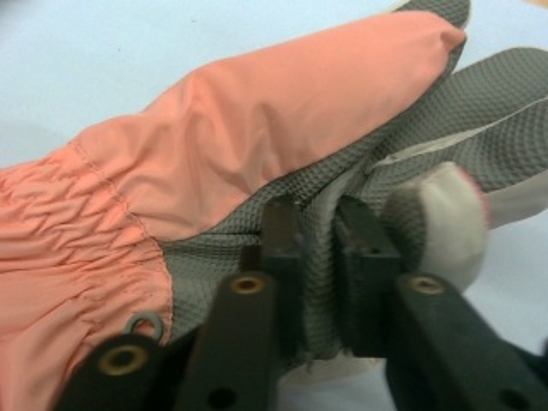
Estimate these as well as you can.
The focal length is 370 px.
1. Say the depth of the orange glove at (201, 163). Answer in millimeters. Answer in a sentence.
In this image, the depth of the orange glove at (201, 163) is roughly 113 millimetres.
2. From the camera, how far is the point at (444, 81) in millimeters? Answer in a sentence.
From the viewpoint of this photo, the point at (444, 81) is 107 millimetres away.
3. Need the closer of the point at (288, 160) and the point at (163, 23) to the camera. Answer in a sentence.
The point at (288, 160) and the point at (163, 23) differ in depth, and the closer of them is the point at (288, 160).
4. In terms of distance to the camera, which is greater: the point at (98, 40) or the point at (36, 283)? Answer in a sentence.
Of the point at (98, 40) and the point at (36, 283), the more distant from the viewpoint is the point at (98, 40).
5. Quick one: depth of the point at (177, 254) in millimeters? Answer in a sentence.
From the lens, the point at (177, 254) is about 117 millimetres away.
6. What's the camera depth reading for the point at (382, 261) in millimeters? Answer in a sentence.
As far as I can tell, the point at (382, 261) is 72 millimetres from the camera.
